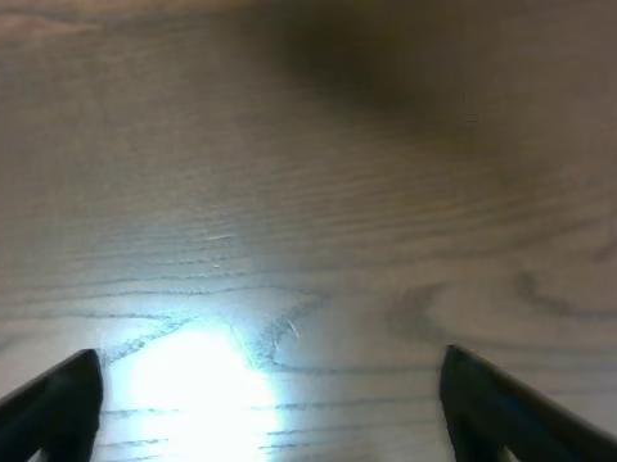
Question: distance camera pixel (372, 89)
Round it.
Answer: Close to 10 inches.

Question: how far between pixel (122, 66) and pixel (113, 366)
Round it.
Answer: About 7 inches.

Question: Is pixel (291, 218) less than 21 inches away from where the picture was taken? Return a boolean.
Answer: True

